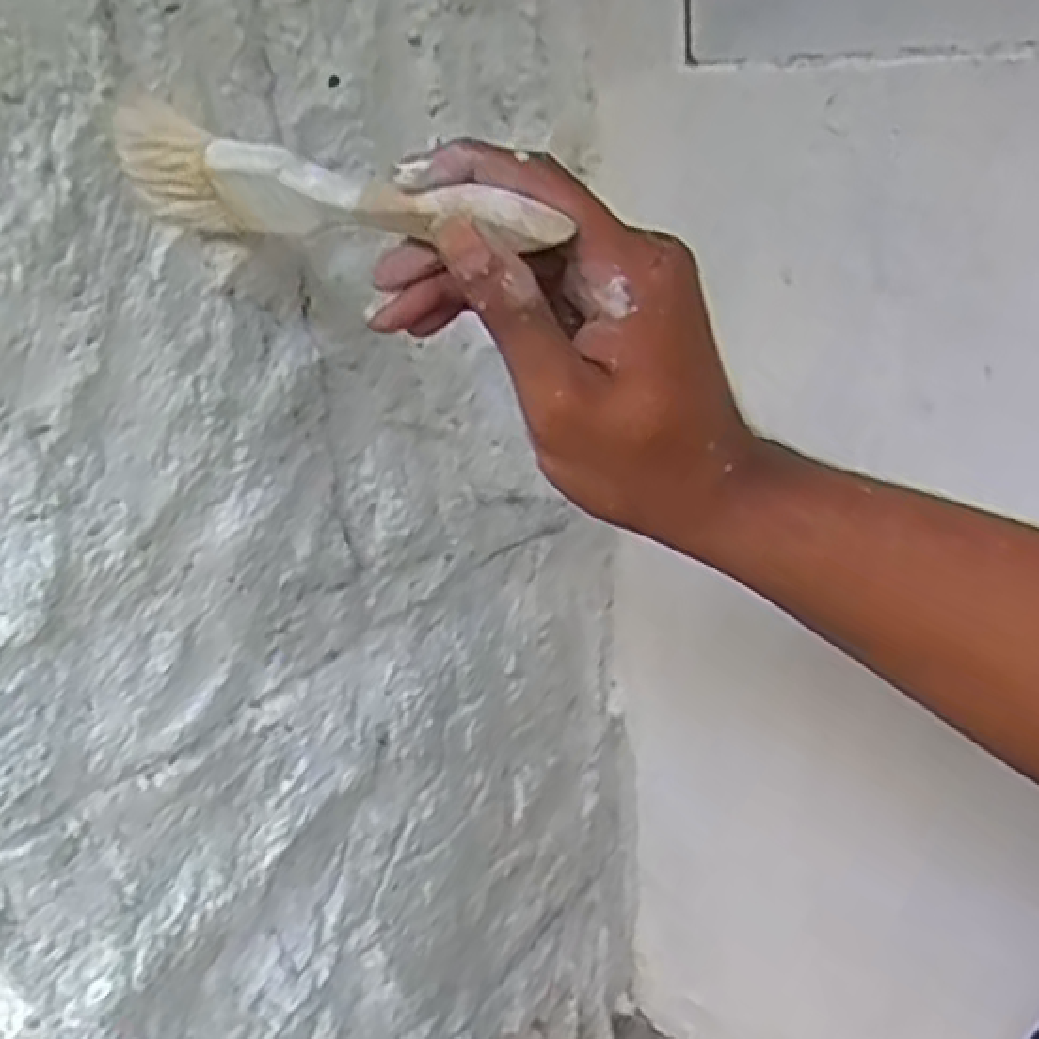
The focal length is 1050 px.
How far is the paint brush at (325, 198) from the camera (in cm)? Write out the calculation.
Edges: (112, 116), (575, 236)
Real span across the line of sight ≈ 16.2 cm
Span in the image = √((575 - 112)² + (236 - 116)²) = 478 px
Depth = focal length × real span / span in the image = 1050 × 16.2 / 478 = 35.6 cm
